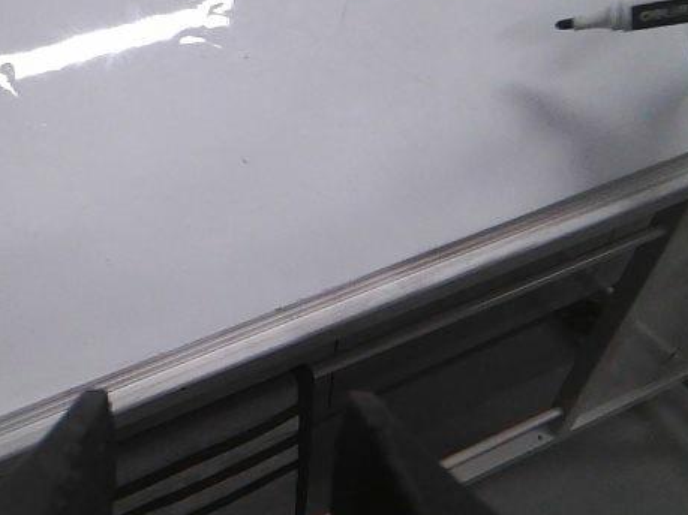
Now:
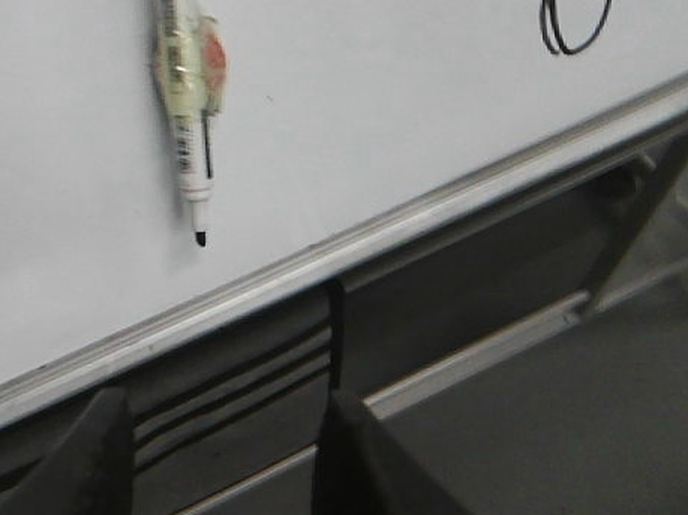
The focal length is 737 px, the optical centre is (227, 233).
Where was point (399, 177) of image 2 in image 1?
[366, 248]
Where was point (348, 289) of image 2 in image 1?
[317, 375]
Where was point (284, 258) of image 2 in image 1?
[251, 321]
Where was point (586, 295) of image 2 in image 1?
[560, 413]
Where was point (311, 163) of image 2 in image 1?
[280, 227]
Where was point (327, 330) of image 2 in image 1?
[295, 419]
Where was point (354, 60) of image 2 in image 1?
[323, 130]
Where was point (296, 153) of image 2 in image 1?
[265, 215]
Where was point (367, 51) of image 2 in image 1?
[336, 123]
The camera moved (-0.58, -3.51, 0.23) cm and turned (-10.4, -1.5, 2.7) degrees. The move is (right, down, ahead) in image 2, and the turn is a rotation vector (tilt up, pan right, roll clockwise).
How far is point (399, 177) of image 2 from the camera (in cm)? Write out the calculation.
In image 1: (366, 248)
Lens distortion: small
Corrected for the turn = (366, 248) rotated by (10.4, 1.5, -2.7) degrees = (386, 106)
Parallax in y = 106 − 177 = -71 px
Pixels from centre = 106 − 233 = -127 px
Depth = (focal length × move down − pixels from centre × move ahead) / parallax = (737 × (-3.51) − (-127) × 0.23) / (-71) = (-2586.87 − (-29.21)) / (-71) = -2557.66 / (-71) = 36.0 cm
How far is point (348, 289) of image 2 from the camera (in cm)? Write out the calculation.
In image 1: (317, 375)
Lens distortion: small
Corrected for the turn = (317, 375) rotated by (10.4, 1.5, -2.7) degrees = (338, 235)
Parallax in y = 235 − 289 = -54 px
Pixels from centre = 235 − 233 = 2 px
Depth = (focal length × move down − pixels from centre × move ahead) / parallax = (737 × (-3.51) − 2 × 0.23) / (-54) = (-2586.87 − 0.46) / (-54) = -2587.33 / (-54) = 47.9 cm
